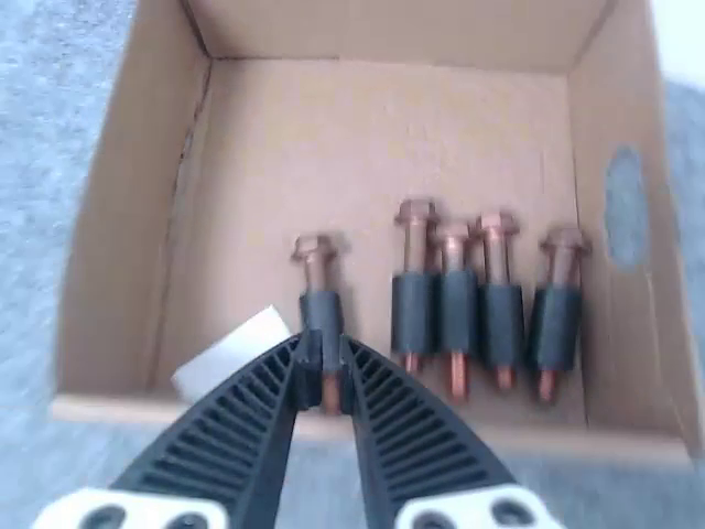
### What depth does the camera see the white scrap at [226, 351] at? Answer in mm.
approx. 212 mm

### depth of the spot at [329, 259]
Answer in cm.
approx. 22.0 cm

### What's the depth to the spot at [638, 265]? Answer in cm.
approx. 18.0 cm

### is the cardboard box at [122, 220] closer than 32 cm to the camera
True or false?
true

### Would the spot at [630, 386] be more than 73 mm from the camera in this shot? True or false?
true

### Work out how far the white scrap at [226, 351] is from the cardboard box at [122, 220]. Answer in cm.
approx. 6.7 cm

